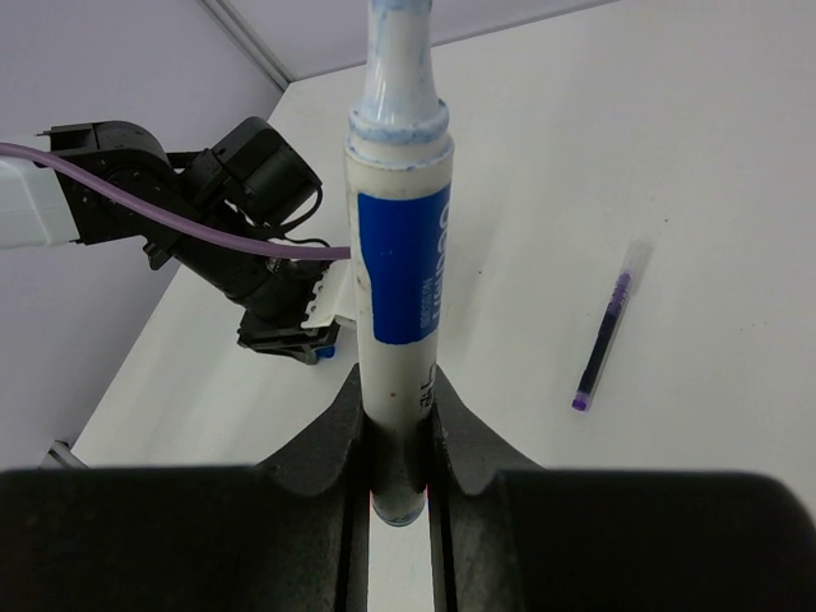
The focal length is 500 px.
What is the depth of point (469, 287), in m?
0.462
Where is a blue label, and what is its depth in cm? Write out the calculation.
Location: (403, 232)
Opposite edges: (366, 265), (443, 265)
Apparent size = 443 - 366 = 77 px
Real size ≈ 1.1 cm
Depth = focal length * real size / apparent size = 500 * 1.1 / 77 = 7.1 cm
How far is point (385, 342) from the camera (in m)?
0.082
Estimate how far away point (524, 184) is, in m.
0.488
